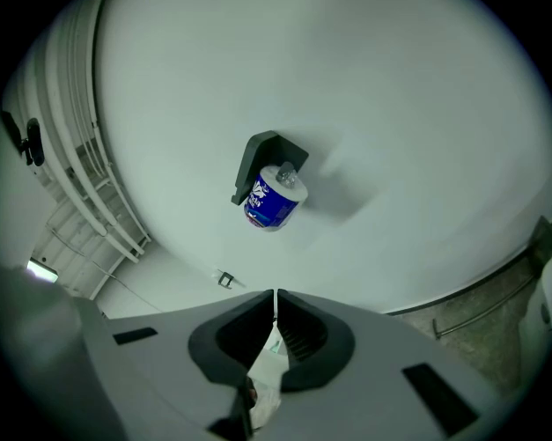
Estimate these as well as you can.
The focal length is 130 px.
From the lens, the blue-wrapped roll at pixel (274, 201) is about 22.1 cm away.
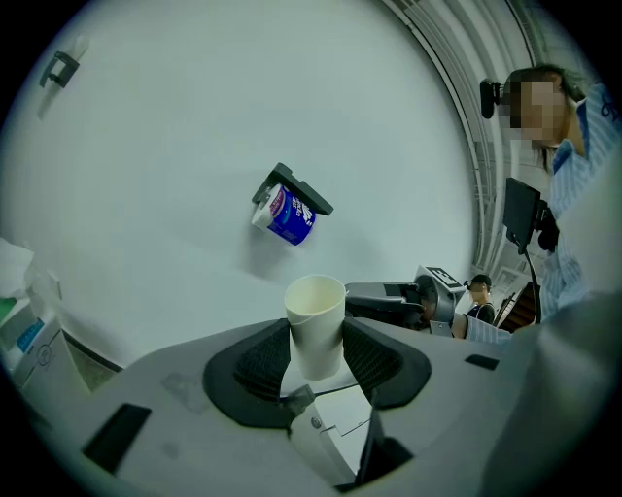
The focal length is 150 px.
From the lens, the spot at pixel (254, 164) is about 32.3 cm away.
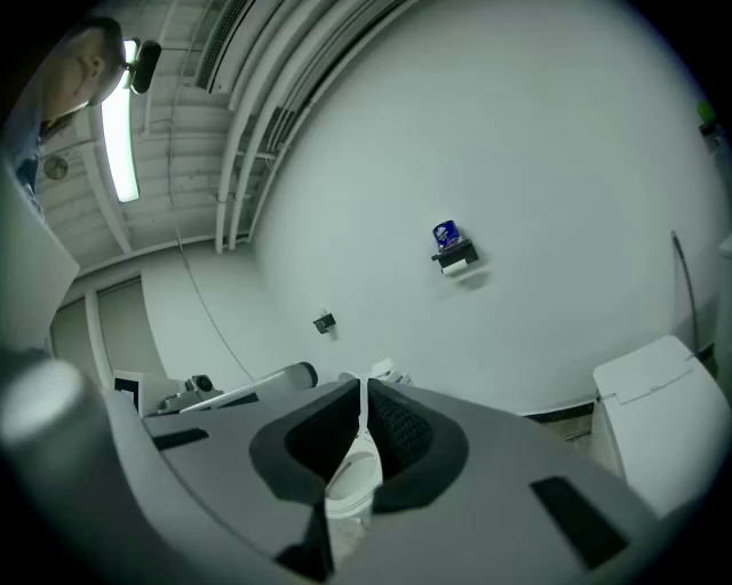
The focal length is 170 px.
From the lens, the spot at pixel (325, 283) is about 136.0 cm away.
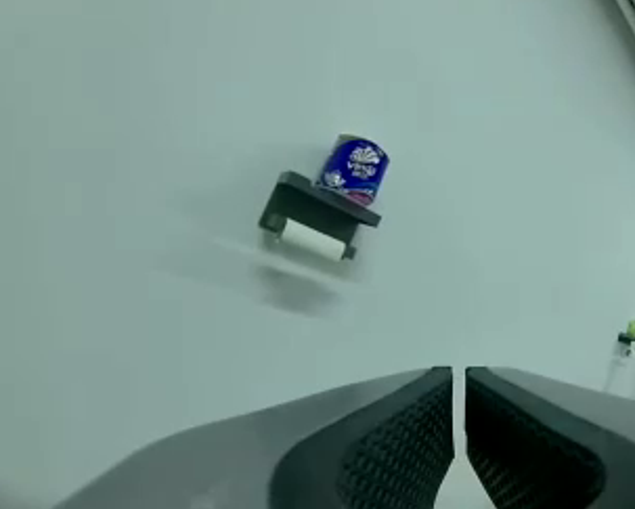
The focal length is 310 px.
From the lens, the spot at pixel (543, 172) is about 74.9 cm away.
